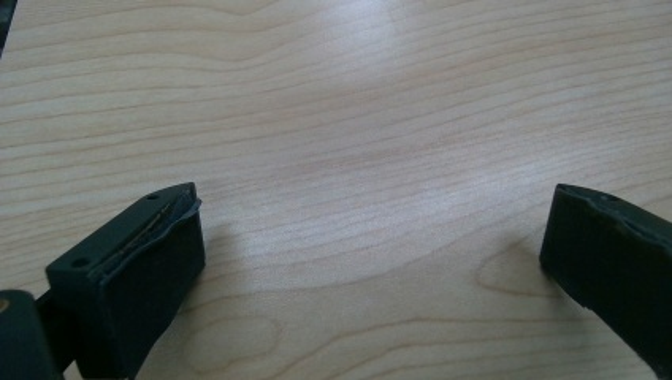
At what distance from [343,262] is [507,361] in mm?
50

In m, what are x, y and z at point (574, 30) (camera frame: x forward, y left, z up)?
(0.135, -0.094, 0.063)

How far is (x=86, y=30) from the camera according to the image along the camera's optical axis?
13.9 centimetres

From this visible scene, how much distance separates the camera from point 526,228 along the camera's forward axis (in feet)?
0.34

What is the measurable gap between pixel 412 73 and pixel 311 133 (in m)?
0.04

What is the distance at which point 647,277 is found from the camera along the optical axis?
61mm

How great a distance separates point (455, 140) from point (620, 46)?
0.08 m

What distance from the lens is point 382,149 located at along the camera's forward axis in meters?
0.12

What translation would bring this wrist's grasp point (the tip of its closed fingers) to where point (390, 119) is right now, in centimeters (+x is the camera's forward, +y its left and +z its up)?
(0.8, -0.9, 2.7)

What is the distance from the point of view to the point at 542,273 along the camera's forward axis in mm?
98

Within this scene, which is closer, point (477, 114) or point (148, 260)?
point (148, 260)

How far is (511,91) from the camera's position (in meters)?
0.12

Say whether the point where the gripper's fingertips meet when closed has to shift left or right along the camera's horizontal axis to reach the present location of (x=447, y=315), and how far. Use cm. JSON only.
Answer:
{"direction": "right", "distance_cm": 2.1}

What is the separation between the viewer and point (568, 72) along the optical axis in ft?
0.42

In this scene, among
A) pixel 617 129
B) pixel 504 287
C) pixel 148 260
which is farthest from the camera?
pixel 617 129

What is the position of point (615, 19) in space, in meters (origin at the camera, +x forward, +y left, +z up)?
(0.137, -0.112, 0.069)

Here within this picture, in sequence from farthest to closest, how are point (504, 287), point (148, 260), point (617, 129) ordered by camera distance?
point (617, 129), point (504, 287), point (148, 260)

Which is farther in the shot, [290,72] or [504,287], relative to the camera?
[290,72]

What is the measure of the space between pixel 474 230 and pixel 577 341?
0.126 ft

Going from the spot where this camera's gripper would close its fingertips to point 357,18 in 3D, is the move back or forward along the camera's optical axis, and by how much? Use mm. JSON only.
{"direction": "forward", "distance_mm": 27}

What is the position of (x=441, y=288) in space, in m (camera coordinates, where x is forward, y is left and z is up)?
(0.097, -0.030, -0.028)

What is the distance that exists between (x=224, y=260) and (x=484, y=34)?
0.13m

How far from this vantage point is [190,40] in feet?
0.44

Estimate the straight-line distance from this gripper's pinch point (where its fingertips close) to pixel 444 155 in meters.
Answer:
0.03

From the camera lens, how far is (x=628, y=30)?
135mm

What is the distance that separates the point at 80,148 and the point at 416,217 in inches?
4.55
